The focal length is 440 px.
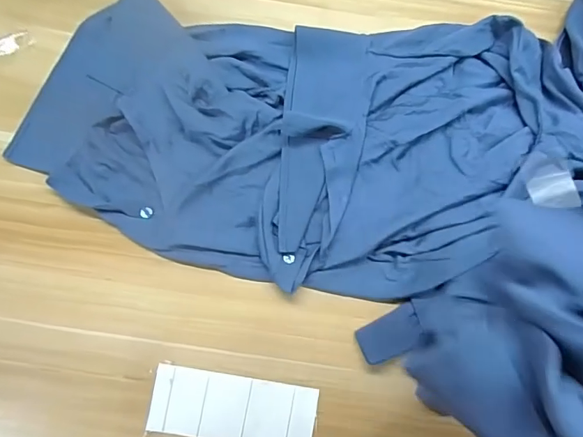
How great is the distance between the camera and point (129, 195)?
54.9cm

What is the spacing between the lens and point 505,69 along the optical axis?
1.605 feet

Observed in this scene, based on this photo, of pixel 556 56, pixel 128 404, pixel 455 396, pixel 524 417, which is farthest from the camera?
pixel 128 404

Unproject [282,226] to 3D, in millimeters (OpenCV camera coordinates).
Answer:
(-9, 10, 512)

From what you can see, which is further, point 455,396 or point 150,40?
point 150,40

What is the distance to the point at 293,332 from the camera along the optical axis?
0.522m

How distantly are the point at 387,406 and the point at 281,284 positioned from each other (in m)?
0.185

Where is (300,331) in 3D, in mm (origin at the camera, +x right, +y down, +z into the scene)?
(12, 131, 521)

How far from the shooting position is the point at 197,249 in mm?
540

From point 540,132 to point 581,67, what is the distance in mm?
101

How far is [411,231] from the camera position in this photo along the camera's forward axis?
19.14 inches

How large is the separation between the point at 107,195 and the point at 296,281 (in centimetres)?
24.4

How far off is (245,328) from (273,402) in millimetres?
91

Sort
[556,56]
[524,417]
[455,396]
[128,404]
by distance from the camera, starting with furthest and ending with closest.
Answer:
[128,404] > [556,56] > [455,396] > [524,417]

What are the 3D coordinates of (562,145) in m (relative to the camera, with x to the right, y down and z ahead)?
(0.291, -0.079, 0.443)

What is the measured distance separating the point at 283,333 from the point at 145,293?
17.2 cm

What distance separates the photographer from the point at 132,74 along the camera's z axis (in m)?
0.564

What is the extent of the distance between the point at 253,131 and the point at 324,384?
307mm

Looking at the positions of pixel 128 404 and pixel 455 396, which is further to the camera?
pixel 128 404

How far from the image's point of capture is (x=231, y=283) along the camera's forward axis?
53.9cm

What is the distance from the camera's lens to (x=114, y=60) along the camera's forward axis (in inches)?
22.06

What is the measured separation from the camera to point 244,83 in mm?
540
